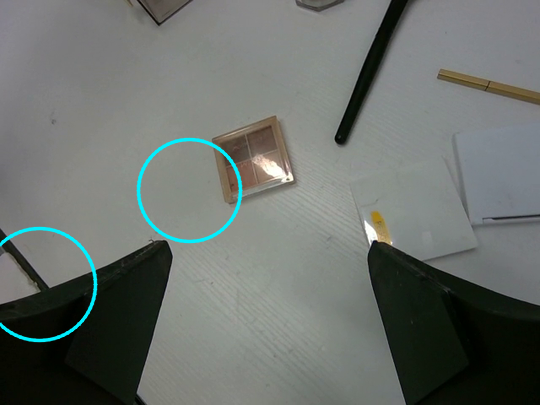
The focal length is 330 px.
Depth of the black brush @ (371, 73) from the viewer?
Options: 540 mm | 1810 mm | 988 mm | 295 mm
295 mm
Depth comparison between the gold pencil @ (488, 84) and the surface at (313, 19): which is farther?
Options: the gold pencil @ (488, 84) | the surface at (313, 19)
the surface at (313, 19)
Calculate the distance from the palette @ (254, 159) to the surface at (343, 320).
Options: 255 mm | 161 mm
161 mm
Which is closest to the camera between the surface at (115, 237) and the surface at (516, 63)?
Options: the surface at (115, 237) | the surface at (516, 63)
the surface at (516, 63)
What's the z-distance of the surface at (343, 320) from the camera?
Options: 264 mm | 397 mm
264 mm
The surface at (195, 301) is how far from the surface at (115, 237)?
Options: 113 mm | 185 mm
113 mm
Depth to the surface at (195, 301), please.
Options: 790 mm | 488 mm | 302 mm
302 mm
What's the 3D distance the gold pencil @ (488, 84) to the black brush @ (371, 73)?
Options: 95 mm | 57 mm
95 mm
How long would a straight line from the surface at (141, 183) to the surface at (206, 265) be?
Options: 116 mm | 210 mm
116 mm
